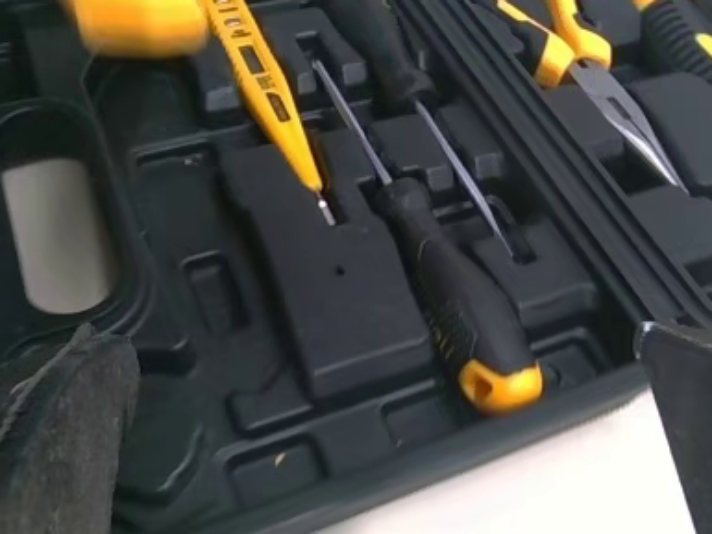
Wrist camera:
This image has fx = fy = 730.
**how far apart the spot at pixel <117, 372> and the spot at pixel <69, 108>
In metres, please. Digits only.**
0.175

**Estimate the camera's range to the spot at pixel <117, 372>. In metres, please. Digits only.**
0.094

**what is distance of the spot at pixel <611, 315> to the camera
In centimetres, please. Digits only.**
22.6

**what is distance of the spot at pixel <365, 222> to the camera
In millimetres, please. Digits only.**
234

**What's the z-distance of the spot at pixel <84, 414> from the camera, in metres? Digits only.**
0.079

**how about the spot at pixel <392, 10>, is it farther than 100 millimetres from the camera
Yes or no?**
yes

